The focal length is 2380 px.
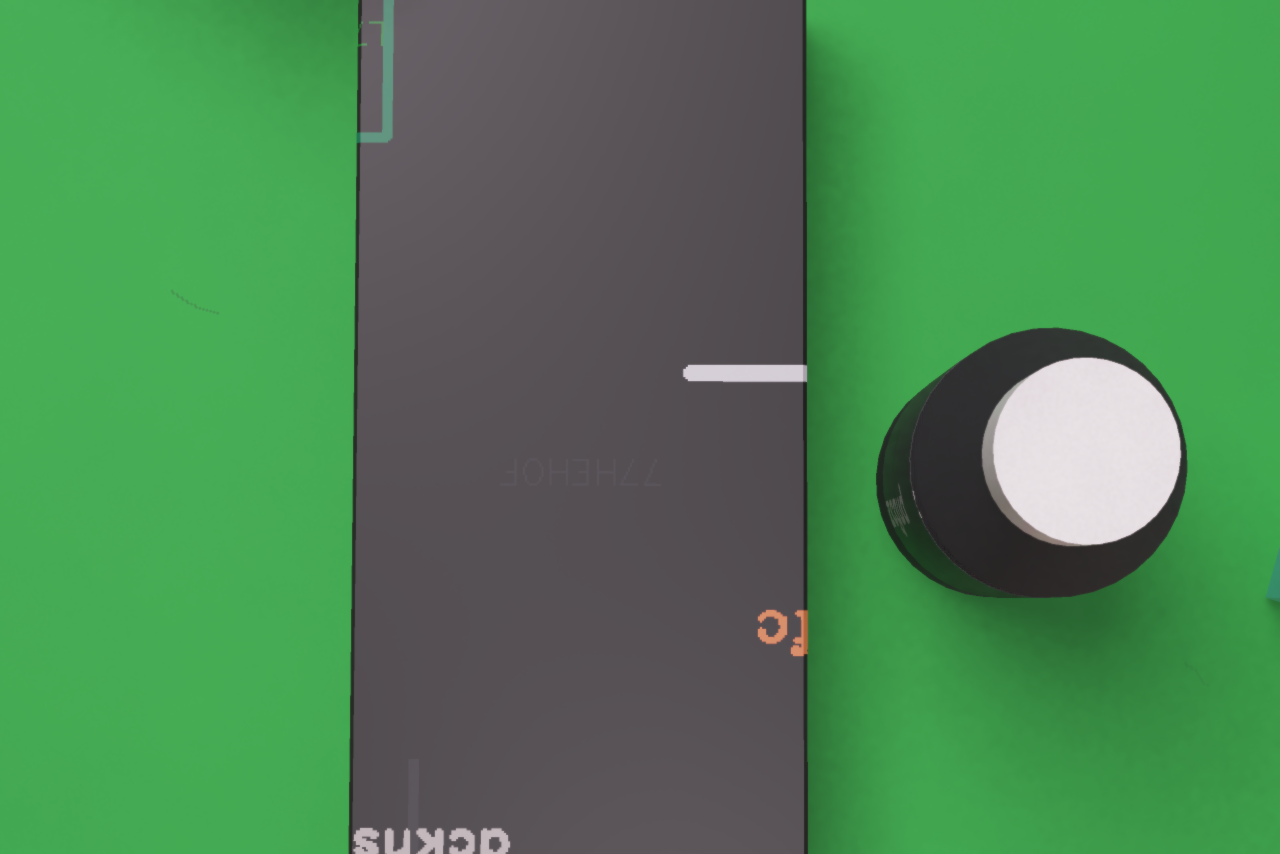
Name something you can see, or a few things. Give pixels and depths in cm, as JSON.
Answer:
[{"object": "bottle", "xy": [1034, 468], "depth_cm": 38.1}]

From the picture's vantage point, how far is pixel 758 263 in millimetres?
453

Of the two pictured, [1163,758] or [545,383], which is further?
[1163,758]

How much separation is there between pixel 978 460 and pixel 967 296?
0.099 metres

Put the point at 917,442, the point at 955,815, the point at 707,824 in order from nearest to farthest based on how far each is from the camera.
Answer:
the point at 917,442 → the point at 707,824 → the point at 955,815

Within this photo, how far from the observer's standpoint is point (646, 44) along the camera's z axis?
456mm

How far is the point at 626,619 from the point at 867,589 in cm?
6.2

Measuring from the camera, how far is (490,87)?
0.456 m

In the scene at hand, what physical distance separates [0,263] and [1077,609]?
0.232 m

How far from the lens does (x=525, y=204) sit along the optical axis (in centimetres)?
45.4

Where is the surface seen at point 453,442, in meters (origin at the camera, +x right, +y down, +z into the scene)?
(-0.035, 0.003, 0.451)

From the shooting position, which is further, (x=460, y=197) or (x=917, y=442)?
(x=460, y=197)

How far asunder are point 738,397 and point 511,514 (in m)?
0.048

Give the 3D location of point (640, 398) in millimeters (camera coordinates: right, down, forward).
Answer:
(0, -5, 452)

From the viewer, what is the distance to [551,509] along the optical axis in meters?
0.450

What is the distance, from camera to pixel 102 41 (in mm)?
494

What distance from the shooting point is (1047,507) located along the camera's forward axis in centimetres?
38.1

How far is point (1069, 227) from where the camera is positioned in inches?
19.33
